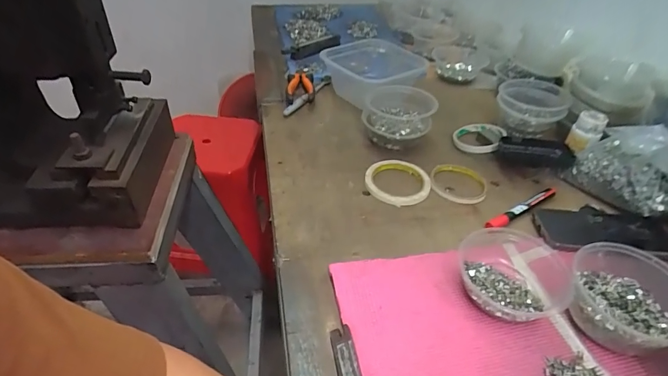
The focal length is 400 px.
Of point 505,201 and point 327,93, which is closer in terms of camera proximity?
point 505,201

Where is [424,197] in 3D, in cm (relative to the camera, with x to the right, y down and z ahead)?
(13.0, 1.4, 57.7)

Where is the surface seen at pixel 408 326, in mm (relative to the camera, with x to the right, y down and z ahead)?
(76, 140, 406)

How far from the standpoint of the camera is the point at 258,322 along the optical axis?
1010 mm

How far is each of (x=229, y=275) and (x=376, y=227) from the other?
0.63 metres

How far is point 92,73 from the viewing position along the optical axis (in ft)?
1.61

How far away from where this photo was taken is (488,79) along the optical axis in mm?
913

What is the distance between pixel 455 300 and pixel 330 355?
147 millimetres

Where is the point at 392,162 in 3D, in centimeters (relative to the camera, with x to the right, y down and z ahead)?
(9.2, -3.9, 62.7)

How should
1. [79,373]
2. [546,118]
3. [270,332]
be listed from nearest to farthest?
[79,373] < [546,118] < [270,332]

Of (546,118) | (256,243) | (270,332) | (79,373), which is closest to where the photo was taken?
(79,373)

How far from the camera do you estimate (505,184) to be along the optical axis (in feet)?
2.04

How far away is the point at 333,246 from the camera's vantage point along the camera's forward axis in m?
0.51

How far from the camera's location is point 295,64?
913 millimetres

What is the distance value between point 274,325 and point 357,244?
26.48 inches

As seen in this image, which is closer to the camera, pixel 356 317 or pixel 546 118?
pixel 356 317

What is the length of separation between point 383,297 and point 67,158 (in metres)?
0.43

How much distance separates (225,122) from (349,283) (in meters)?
0.84

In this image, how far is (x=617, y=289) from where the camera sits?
1.424 feet

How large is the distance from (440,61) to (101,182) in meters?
0.74

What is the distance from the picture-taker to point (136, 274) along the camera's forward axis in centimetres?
54.8

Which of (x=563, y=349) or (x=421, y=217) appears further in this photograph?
(x=421, y=217)

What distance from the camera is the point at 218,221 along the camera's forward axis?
86.6cm
